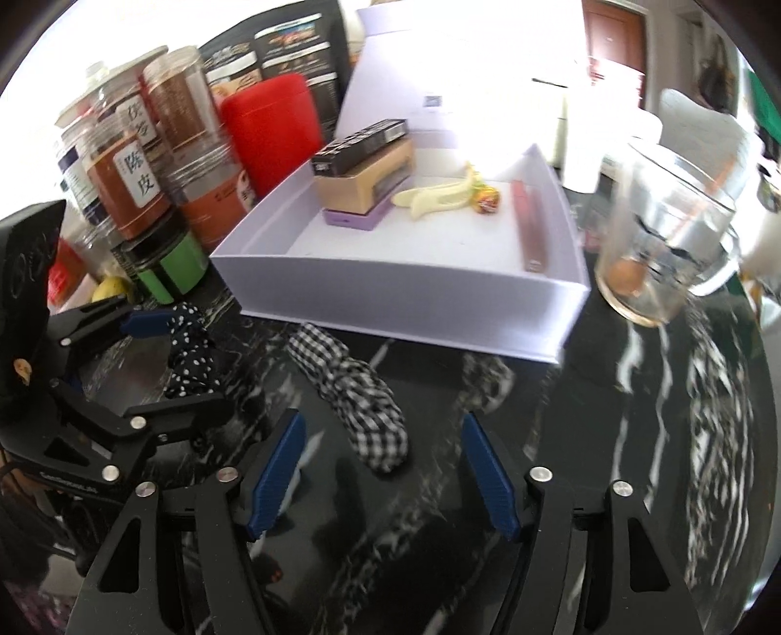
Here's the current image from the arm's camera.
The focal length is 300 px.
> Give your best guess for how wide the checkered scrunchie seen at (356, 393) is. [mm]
26
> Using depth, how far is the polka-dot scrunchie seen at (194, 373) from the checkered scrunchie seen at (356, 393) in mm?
84
